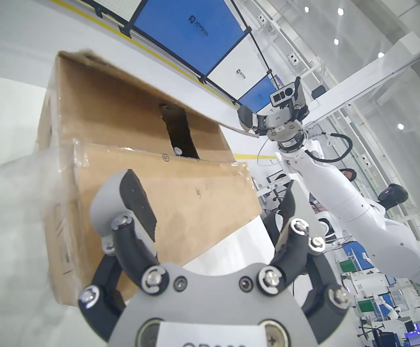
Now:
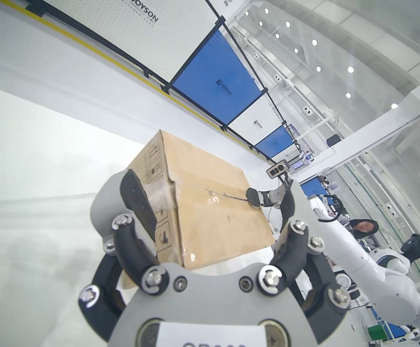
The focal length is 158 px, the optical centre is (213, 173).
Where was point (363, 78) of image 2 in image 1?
[352, 22]
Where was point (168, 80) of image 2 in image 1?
[128, 19]
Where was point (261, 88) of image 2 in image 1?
[243, 28]
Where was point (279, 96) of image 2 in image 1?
[264, 42]
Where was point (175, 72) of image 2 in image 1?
[135, 7]
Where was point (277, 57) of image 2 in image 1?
out of view
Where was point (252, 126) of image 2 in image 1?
[234, 76]
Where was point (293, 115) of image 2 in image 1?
[278, 64]
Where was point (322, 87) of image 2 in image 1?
[309, 31]
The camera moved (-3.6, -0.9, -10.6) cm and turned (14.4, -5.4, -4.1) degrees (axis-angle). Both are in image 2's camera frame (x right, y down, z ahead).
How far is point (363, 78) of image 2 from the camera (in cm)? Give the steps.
In image 1: (352, 22)
Lens distortion: too large to triangulate
Depth ≈ 632.1 cm
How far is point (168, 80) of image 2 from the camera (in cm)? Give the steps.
In image 1: (128, 19)
Lens distortion: too large to triangulate
Depth ≈ 217.2 cm
